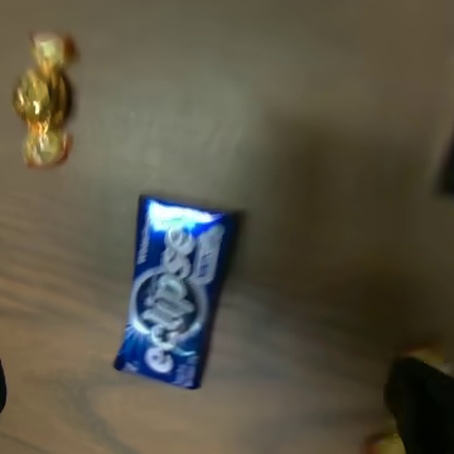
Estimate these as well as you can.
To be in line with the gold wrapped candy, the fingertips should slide 85 millimetres left.
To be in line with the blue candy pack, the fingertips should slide 18 millimetres left.
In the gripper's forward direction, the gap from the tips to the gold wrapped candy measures 126 millimetres.
